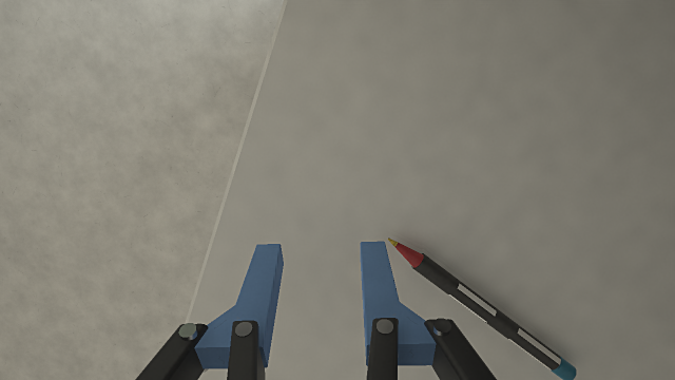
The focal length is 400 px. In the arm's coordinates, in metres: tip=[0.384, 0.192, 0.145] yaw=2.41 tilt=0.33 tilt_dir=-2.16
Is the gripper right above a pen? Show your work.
Pen: at (486, 311)
Where the gripper would land: (332, 205)
Gap right in the image ~ 0.072 m
Gap up in the image ~ -0.051 m
Image right, in the arm's axes = (cos(yaw), sin(yaw)) = (cos(2.41), sin(2.41)) = (-0.744, 0.668)
Image up, in the arm's axes = (-sin(yaw), cos(yaw)) = (-0.668, -0.744)
Move = gap right * image right + gap up * image up = 0.072 * (-0.744, 0.668) + (-0.051) * (-0.668, -0.744) = (-0.019, 0.086) m
Goal = tip + move = (0.384, 0.192) + (-0.019, 0.086) = (0.365, 0.278) m
Distance to move = sqrt((-0.019)**2 + 0.086**2) = 0.088 m
Lined up (within 0.02 m)? 0.088 >= 0.02, so no
